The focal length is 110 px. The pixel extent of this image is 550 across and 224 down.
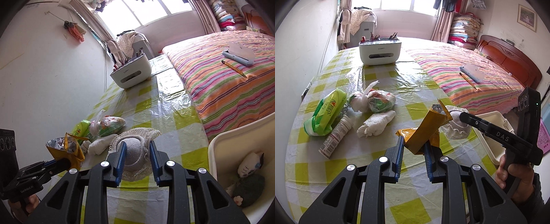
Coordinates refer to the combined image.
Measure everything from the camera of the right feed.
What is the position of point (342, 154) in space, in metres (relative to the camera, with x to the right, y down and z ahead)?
(-0.146, 0.088, 0.174)

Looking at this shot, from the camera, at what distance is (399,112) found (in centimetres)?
27.8

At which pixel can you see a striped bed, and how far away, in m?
[464,74], 0.523 m

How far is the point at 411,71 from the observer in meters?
0.459

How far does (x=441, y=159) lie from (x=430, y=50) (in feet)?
2.980

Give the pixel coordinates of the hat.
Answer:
(455, 126)

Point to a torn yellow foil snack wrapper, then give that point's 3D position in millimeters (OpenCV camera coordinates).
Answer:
(426,131), at (13, 18, 98)

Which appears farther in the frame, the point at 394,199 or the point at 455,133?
the point at 455,133

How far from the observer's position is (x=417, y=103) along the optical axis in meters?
0.313

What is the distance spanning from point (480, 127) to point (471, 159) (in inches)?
4.35

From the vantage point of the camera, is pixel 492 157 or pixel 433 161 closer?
pixel 433 161

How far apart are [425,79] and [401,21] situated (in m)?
2.537

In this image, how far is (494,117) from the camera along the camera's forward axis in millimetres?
355

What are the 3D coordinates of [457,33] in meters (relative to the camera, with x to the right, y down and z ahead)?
(1.136, -1.969, 1.966)

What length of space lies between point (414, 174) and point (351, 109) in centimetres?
22.9

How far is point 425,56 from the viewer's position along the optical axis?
66.8 centimetres

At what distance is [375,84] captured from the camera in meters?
0.245

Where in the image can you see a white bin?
(491, 146)

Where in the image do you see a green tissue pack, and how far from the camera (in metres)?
(327, 114), 0.171 metres

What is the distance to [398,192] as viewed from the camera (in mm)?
148

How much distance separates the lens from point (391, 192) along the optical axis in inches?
5.71

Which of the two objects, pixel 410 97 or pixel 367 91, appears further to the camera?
pixel 410 97

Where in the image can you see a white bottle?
(336, 136)
